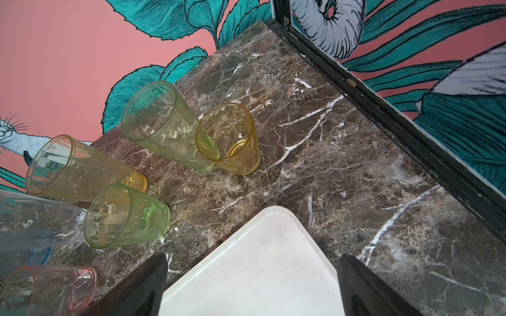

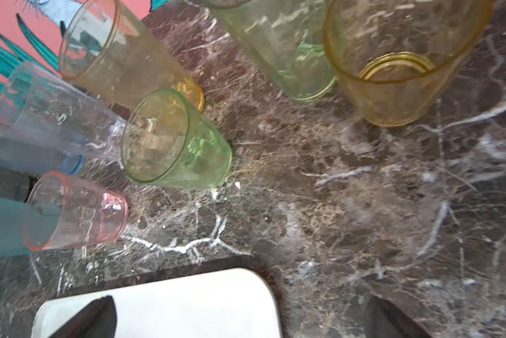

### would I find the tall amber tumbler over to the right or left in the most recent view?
Right.

